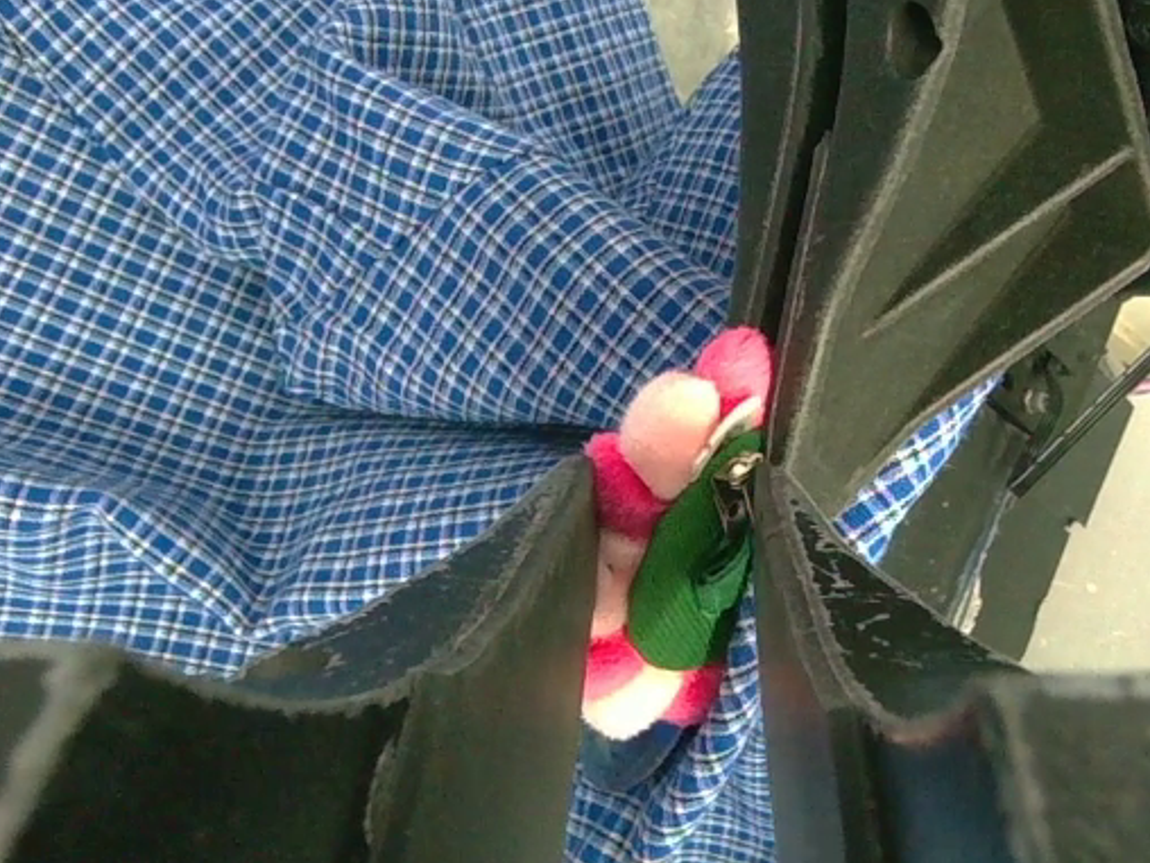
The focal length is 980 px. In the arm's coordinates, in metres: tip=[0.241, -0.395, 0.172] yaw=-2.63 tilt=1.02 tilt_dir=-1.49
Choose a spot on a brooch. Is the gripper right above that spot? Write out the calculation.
Brooch: at (666, 567)
Where the gripper would land: (473, 443)
Offset right in the image: about -0.003 m
Offset up in the image: about -0.012 m
Image right, in the arm's axes = (cos(yaw), sin(yaw)) = (cos(-2.63), sin(-2.63)) = (-0.872, -0.490)
Image up, in the arm's axes = (-sin(yaw), cos(yaw)) = (0.490, -0.872)
Move = offset right * image right + offset up * image up = -0.003 * (-0.872, -0.490) + (-0.012) * (0.490, -0.872) = (-0.003, 0.012) m
Target = tip + move = (0.241, -0.395) + (-0.003, 0.012) = (0.238, -0.383) m
Distance to move = sqrt((-0.003)^2 + 0.012^2) = 0.012 m
Lined up (within 0.02 m)? 0.012 < 0.02, so yes
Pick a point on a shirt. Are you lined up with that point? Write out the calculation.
Shirt: at (100, 227)
Where the gripper would land: (473, 443)
Offset right in the image: about -0.071 m
Offset up in the image: about 0.050 m
Image right, in the arm's axes = (cos(yaw), sin(yaw)) = (cos(-2.63), sin(-2.63)) = (-0.872, -0.490)
Image up, in the arm's axes = (-sin(yaw), cos(yaw)) = (0.490, -0.872)
Move = offset right * image right + offset up * image up = -0.071 * (-0.872, -0.490) + 0.050 * (0.490, -0.872) = (0.086, -0.009) m
Target = tip + move = (0.241, -0.395) + (0.086, -0.009) = (0.327, -0.404) m
Distance to move = sqrt(0.086^2 + (-0.009)^2) = 0.086 m
Lined up (within 0.02 m)? 0.086 >= 0.02, so no
